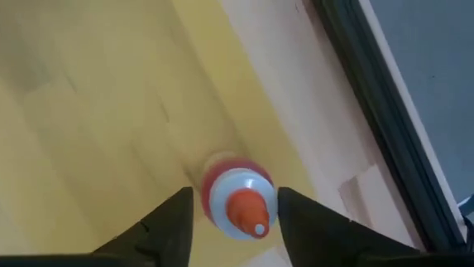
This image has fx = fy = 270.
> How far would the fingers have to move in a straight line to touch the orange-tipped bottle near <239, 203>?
0.006 m
